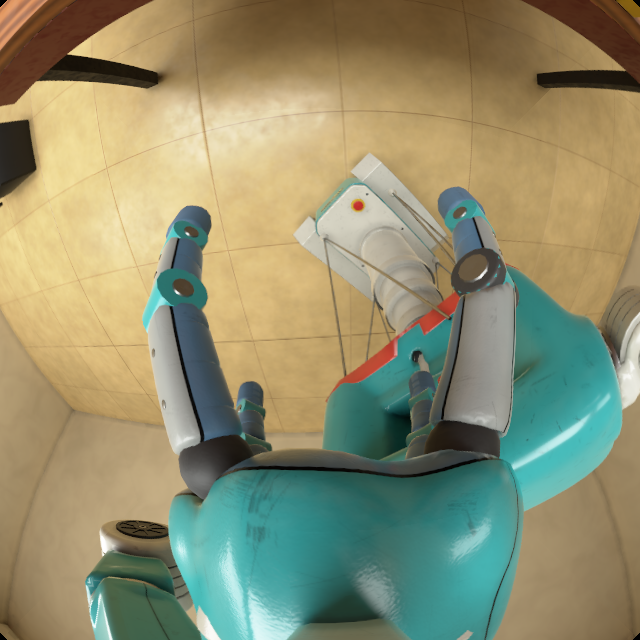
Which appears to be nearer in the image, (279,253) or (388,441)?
(388,441)

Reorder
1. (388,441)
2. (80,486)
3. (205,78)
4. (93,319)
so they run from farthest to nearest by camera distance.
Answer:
1. (80,486)
2. (93,319)
3. (205,78)
4. (388,441)

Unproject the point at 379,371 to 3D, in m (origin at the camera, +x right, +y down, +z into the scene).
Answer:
(0.100, 0.086, 0.440)

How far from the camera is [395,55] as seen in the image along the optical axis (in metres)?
0.64

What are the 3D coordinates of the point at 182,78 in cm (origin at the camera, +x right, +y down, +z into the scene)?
(-54.9, -96.5, 66.5)

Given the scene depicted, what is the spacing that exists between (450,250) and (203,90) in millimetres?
1297

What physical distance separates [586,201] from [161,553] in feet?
6.67

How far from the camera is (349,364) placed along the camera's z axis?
1.61 meters

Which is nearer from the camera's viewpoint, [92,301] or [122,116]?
[122,116]

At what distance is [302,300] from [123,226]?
1012 millimetres

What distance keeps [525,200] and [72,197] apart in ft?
7.66

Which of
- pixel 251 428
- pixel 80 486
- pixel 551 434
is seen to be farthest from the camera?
pixel 80 486

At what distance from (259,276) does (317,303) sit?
0.32 meters

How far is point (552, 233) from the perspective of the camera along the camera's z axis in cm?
104.5

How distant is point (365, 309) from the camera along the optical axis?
1.36 meters

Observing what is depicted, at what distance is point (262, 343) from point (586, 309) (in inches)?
94.43

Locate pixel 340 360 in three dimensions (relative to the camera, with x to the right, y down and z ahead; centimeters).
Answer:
(12.2, 24.1, 158.8)

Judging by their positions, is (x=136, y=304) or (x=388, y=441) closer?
(x=388, y=441)

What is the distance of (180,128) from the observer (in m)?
0.80

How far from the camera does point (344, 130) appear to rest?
85.2 cm

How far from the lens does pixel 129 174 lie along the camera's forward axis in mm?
891

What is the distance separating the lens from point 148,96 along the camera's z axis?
2.248 feet

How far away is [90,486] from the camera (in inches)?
60.50
